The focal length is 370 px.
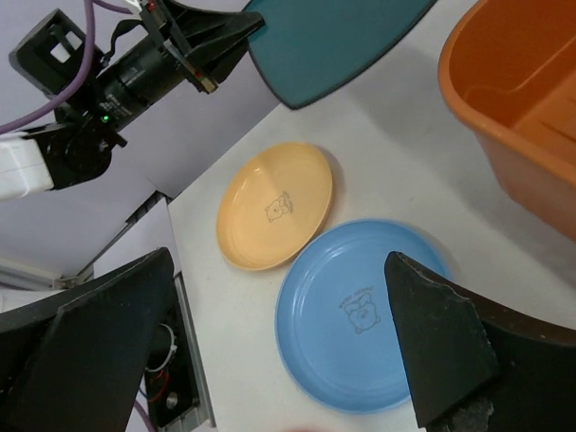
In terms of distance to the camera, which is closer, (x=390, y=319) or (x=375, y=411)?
(x=375, y=411)

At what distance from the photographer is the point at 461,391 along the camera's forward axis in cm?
8.3

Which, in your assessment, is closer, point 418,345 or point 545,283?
point 418,345

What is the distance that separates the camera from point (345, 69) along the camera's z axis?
0.276 metres

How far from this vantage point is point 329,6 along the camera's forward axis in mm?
312

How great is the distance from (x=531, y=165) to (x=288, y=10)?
25.5 cm

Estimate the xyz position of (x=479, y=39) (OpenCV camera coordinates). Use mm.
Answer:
(149, -137, 284)

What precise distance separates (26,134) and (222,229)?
27.7cm

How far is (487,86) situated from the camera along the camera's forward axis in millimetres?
314

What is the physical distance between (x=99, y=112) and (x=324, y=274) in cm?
30.5

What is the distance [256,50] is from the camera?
1.178 feet

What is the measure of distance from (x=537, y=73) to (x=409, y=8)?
168 millimetres

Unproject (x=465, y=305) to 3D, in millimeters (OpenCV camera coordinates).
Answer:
(43, 22, 88)

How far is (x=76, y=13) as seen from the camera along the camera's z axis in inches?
19.48

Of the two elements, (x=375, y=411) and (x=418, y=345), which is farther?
(x=375, y=411)

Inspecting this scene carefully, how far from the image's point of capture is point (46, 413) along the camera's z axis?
76mm

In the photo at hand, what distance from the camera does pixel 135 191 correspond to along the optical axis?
722 millimetres

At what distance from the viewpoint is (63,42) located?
1.148ft

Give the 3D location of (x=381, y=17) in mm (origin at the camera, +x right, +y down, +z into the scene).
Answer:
(69, -146, 270)

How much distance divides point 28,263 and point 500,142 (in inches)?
33.01

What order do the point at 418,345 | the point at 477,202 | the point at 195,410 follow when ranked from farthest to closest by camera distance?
the point at 195,410, the point at 477,202, the point at 418,345

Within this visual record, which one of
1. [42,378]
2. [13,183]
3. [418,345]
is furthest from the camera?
[13,183]

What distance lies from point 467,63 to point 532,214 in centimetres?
16.1
